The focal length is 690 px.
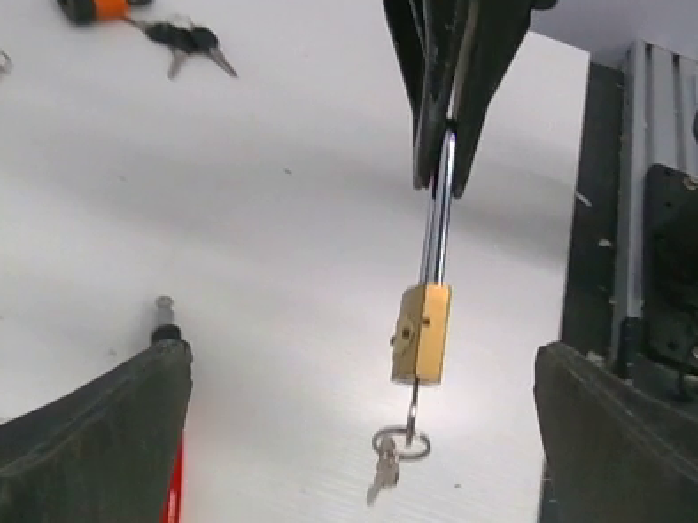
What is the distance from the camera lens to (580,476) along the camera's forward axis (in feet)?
0.37

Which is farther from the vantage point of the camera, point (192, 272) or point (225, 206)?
point (225, 206)

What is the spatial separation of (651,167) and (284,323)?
342 millimetres

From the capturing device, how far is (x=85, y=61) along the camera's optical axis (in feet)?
1.67

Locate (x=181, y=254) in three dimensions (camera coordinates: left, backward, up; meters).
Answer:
(0.099, -0.414, 0.004)

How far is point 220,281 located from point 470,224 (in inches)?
7.08

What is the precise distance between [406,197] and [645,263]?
0.18 meters

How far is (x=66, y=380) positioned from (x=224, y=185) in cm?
16.5

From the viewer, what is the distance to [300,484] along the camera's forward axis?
1.109 ft

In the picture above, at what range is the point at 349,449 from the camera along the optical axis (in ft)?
1.16

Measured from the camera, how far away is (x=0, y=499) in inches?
2.92

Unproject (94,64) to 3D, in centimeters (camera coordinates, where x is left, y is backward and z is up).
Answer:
(18.5, -50.8, 14.3)

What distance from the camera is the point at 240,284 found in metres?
0.41

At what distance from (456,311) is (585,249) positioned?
0.14 meters

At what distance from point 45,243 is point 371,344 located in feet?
0.64

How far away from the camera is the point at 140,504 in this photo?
117mm

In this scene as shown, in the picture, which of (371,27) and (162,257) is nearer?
(162,257)

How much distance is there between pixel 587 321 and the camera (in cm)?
46.4

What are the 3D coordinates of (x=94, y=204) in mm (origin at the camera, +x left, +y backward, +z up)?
(155, -425, 34)

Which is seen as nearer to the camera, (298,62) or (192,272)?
(192,272)

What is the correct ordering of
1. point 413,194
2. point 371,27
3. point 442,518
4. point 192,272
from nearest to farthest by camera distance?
1. point 442,518
2. point 192,272
3. point 413,194
4. point 371,27

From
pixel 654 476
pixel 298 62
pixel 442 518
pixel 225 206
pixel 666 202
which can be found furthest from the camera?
pixel 298 62

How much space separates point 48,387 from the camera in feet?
1.14
